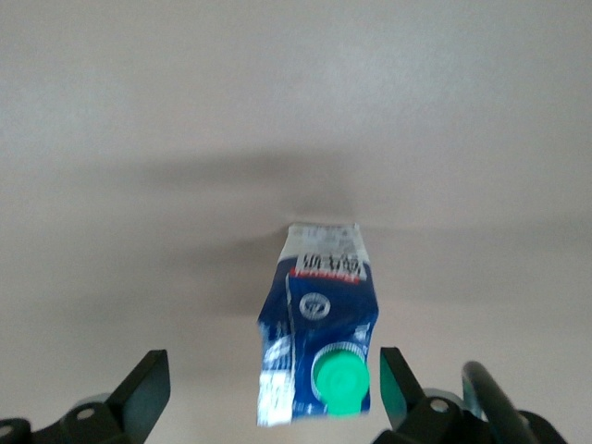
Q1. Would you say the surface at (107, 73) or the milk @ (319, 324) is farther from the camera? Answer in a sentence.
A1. Between the surface at (107, 73) and the milk @ (319, 324), the one lying at greater depth is the surface at (107, 73).

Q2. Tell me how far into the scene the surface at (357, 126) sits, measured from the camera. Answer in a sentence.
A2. The estimated depth of the surface at (357, 126) from the camera is 35.0 cm.

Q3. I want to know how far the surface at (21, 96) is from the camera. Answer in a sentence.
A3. The surface at (21, 96) lies at roughly 35.7 cm from the camera.

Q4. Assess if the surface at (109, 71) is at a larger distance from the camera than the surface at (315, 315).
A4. Yes

